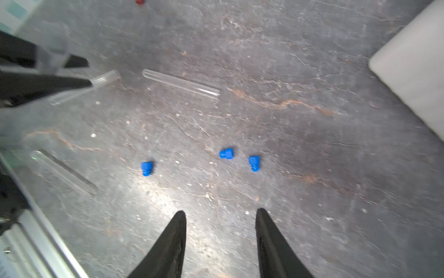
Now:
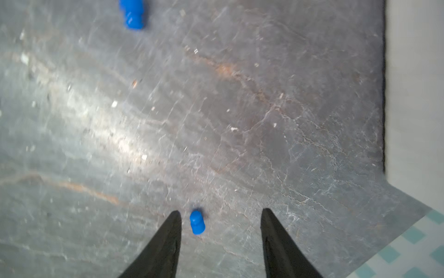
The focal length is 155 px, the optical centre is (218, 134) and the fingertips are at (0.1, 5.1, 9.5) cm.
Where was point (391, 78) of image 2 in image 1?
out of view
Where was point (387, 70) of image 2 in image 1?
out of view
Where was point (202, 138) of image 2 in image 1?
[306, 229]
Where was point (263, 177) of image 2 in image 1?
[377, 264]
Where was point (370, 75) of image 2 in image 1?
[436, 153]
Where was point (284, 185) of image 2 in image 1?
[408, 275]
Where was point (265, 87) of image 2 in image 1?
[342, 183]
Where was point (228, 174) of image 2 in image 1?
[339, 262]
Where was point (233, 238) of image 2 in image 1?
out of view
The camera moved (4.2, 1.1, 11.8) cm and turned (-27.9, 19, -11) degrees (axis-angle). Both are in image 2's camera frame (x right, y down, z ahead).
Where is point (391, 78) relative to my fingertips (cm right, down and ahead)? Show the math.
Same point in image 1: out of view, so can't triangulate
Depth ~ 17.1 cm
Right of the camera ~ 19.1 cm
Down from the camera ~ -5.7 cm
From the fingertips = (right, down, depth) - fingertips = (19.1, -5.7, 17.1) - (0.1, 5.1, 9.5) = (19.0, -10.8, 7.6) cm
Is that point where the fingertips would close? no
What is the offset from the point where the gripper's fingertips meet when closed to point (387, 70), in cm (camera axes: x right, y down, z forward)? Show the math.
Same point in image 1: out of view, so can't triangulate
Depth ~ 17.3 cm
Right of the camera ~ 18.9 cm
Down from the camera ~ -6.6 cm
From the fingertips = (right, down, depth) - fingertips = (18.9, -6.6, 17.3) - (0.1, 5.1, 9.5) = (18.8, -11.7, 7.8) cm
Is that point where the fingertips would close? no
